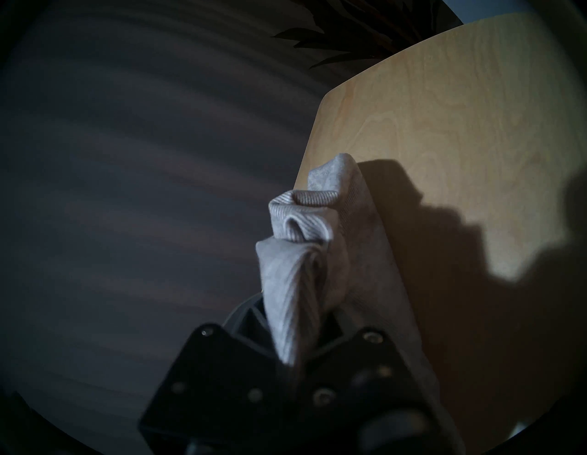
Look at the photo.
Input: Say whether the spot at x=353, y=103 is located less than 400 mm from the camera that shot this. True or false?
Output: True.
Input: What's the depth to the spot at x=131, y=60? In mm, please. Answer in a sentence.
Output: That's 591 mm.
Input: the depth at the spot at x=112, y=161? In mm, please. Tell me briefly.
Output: Approximately 622 mm.
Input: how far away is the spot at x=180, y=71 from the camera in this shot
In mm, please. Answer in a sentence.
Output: It's about 657 mm away.
